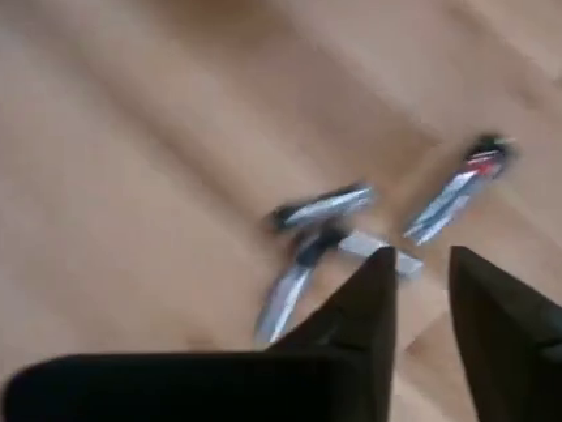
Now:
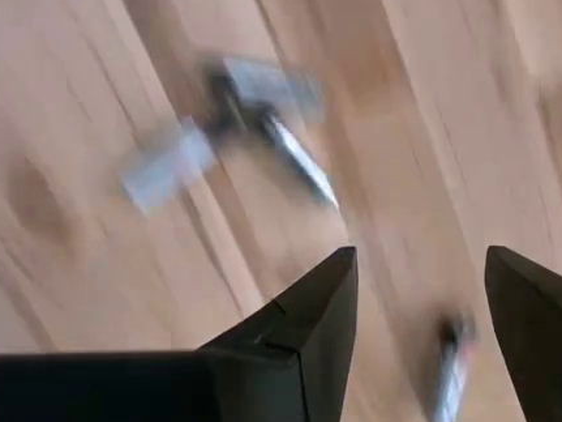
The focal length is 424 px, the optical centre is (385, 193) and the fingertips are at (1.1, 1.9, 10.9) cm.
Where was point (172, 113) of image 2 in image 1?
[274, 273]
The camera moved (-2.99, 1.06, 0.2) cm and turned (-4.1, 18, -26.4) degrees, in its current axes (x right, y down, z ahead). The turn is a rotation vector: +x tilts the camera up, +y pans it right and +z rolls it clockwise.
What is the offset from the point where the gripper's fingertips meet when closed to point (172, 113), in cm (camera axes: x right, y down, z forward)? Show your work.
In image 1: (274, 273)
Lens distortion: small
Without the rotation = (274, 273) rotated by (4.1, -18, 26.4) degrees = (97, 153)
Disparity in x = 97 − 172 = -75 px
Pixels from centre = 97 − 385 = -288 px
Depth = (focal length × move right − pixels from centre × move ahead) ÷ disparity = (424 × (-2.99) − (-288) × 0.2) ÷ (-75) = (-1267.76 − (-57.6)) ÷ (-75) = -1210.16 ÷ (-75) = 16.1 cm
Right of the camera = (x − centre x) × depth ÷ focal length = (172 − 385) × 16.1 ÷ 424 = -8.1 cm
Down from the camera = (y − centre y) × depth ÷ focal length = (113 − 193) × 16.1 ÷ 424 = -3.0 cm
Offset = (right, down, depth) − fingertips = (-8.1, -3.0, 16.1) − (1.1, 1.9, 10.9) = (-9.2, -4.9, 5.2) cm
If I closed now, would that point be between the fingertips? no
